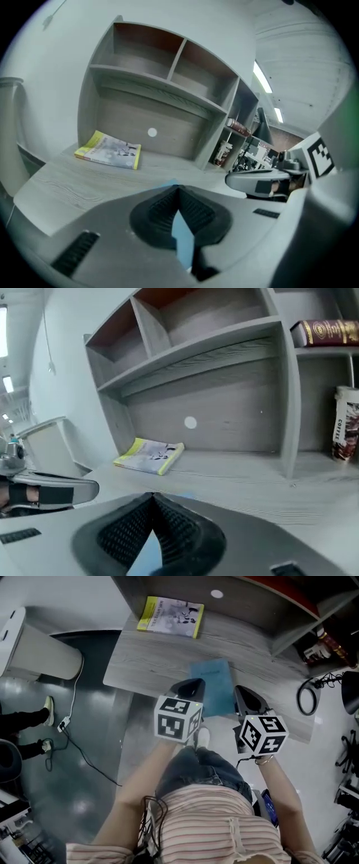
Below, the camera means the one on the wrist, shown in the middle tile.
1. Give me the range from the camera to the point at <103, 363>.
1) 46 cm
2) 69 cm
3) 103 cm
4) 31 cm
1
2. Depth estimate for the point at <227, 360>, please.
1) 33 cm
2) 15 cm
1
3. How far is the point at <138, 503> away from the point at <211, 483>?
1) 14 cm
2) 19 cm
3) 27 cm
3
